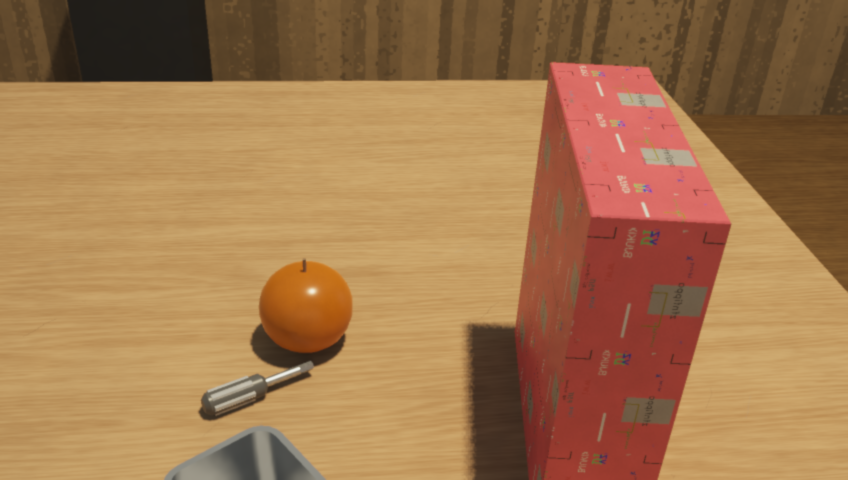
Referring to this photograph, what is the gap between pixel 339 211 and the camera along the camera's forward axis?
0.752 m

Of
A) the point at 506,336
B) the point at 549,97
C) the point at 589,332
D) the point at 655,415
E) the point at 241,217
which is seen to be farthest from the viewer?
the point at 241,217

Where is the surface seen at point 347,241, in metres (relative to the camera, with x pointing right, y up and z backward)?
(-0.066, -0.001, -0.711)

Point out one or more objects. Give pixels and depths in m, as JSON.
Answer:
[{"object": "box", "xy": [611, 276], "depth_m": 0.369}]

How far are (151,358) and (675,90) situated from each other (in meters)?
2.917

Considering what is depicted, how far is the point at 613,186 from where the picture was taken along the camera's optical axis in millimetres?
374

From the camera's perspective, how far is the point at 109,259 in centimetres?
67.3

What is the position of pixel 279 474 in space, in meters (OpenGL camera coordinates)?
(-0.079, -0.128, -0.454)

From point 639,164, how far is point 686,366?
0.099m

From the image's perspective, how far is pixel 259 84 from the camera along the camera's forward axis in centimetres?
98.7

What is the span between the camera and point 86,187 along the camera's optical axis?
0.768m

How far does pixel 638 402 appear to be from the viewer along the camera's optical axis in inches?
16.14

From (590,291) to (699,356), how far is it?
0.881 feet

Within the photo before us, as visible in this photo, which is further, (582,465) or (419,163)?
(419,163)

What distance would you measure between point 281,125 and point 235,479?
1.698ft

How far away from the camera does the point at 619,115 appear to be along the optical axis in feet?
1.445

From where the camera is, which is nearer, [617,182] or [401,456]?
[617,182]

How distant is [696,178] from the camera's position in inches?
15.13
